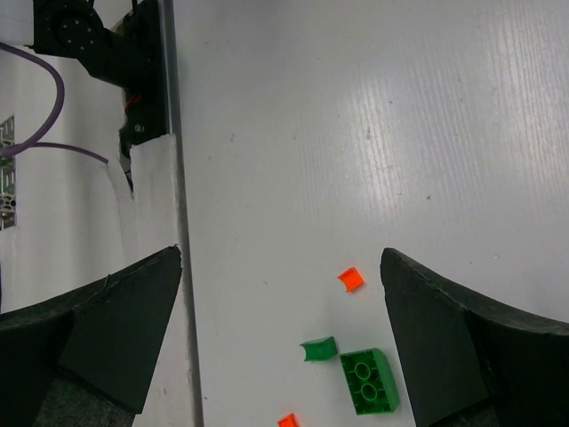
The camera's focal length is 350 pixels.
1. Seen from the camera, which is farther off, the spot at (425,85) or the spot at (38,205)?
The spot at (38,205)
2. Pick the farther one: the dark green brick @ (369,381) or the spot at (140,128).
The spot at (140,128)
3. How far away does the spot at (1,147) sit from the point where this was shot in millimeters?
730 mm
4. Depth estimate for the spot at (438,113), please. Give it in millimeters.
274 mm
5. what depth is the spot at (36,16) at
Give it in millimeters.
347 mm
